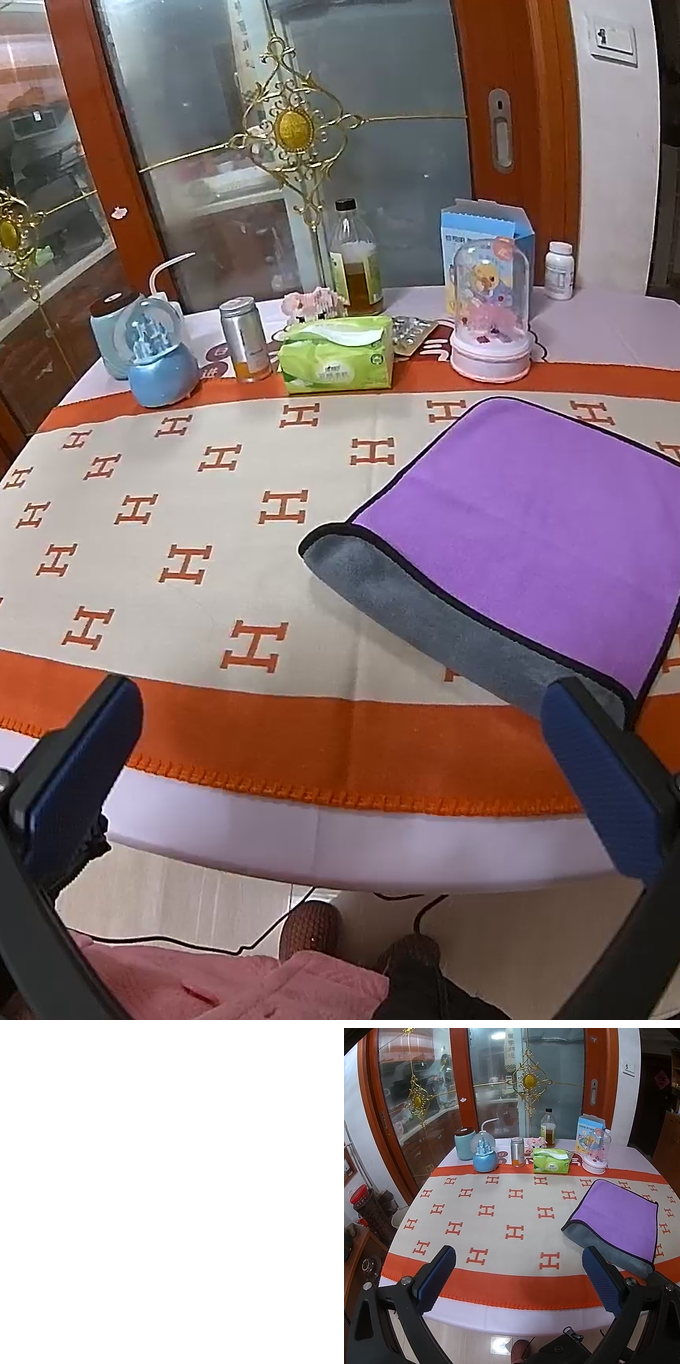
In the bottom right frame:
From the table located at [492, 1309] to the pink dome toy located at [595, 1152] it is 24.0 inches.
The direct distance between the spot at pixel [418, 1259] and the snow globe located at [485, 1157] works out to 16.6 inches.
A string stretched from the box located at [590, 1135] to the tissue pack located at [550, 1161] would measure 7.7 inches.
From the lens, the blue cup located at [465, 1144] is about 25.8 inches away.
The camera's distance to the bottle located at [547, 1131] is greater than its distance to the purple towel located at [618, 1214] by 10.9 inches.
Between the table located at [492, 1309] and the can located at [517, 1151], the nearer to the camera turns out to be the table.
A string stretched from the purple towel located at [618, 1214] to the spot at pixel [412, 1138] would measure 51.2 inches.
